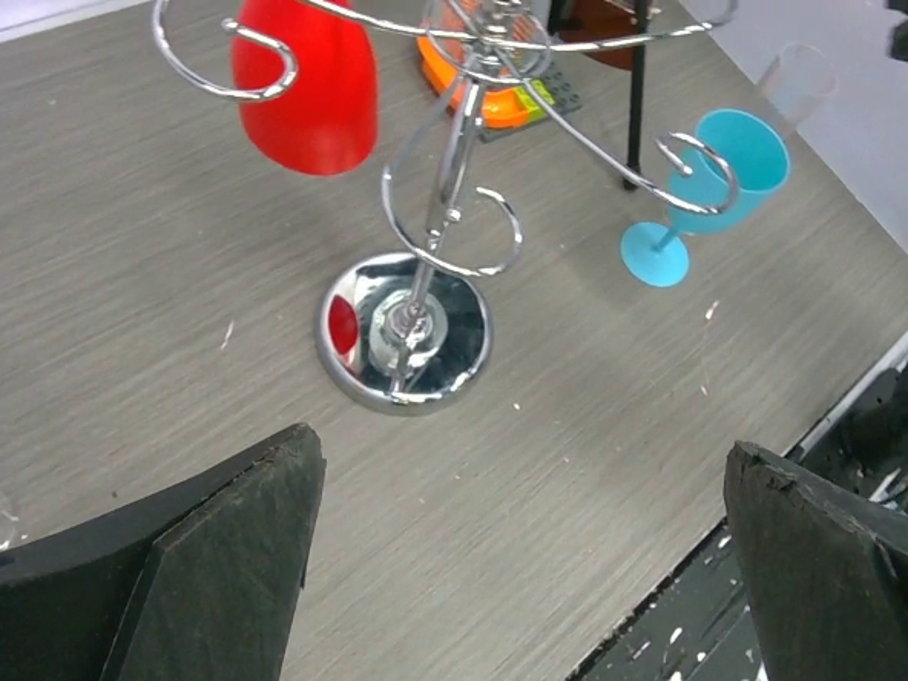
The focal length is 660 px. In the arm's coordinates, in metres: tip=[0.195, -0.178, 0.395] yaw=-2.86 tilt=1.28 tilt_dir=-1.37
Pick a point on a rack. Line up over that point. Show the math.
Rack: pixel (407, 328)
Spot straight below the gripper: (392, 590)
Gap right in the picture ≈ -0.008 m, ignoring height (the point only appears right of the landing spot because of the viewpoint)
Gap up in the picture ≈ 0.202 m
Picture right, in the arm's axes = (cos(yaw), sin(yaw)) = (cos(-2.86), sin(-2.86)) = (-0.961, -0.278)
Picture up, in the arm's axes = (-sin(yaw), cos(yaw)) = (0.278, -0.961)
Move = gap right × picture right + gap up × picture up = -0.008 × (-0.961, -0.278) + 0.202 × (0.278, -0.961) = (0.064, -0.192) m
Target = tip + move = (0.195, -0.178) + (0.064, -0.192) = (0.259, -0.370) m
Length of the move = √(0.064² + (-0.192)²) = 0.202 m
Lined up to begin with (within 0.02 m)? 0.202 ≥ 0.02, so no
